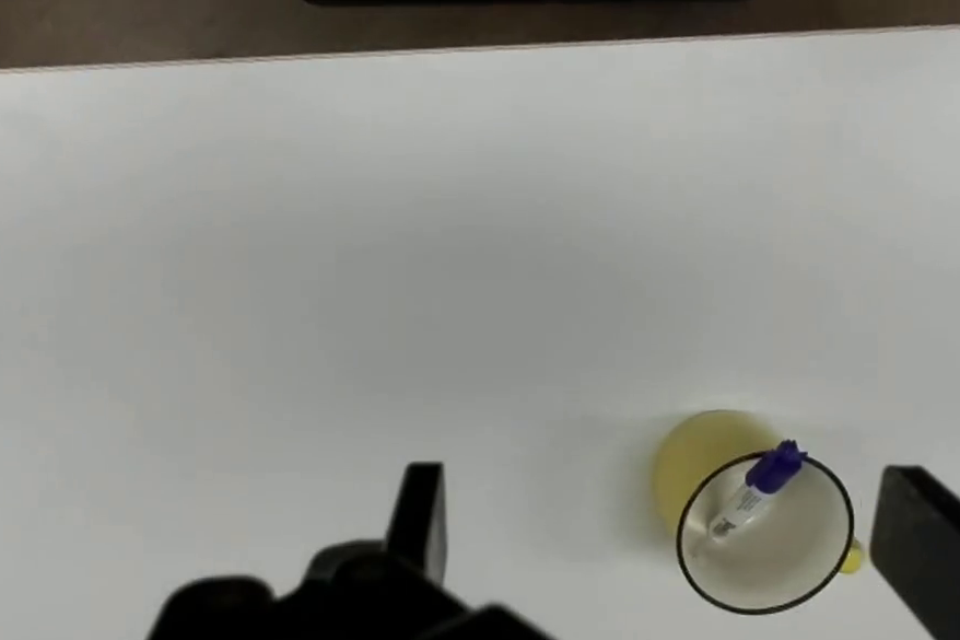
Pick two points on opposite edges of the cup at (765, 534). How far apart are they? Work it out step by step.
Physical size ≈ 12.1 cm
Edge pixels: (714, 410), (795, 605)
Size in pixels = sqrt((795 - 714)^2 + (605 - 410)^2) = 211 px
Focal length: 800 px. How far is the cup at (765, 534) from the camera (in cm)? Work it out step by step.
Distance from the camera = focal length * physical size / size in pixels = 800 * 12.1 / 211 = 45.9 cm
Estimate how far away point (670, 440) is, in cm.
49.4
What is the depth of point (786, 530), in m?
0.466
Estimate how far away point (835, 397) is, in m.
0.499
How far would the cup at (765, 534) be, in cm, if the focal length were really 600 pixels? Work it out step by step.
Distance from the camera = focal length * physical size / size in pixels = 600 * 12.1 / 211 = 34.4 cm
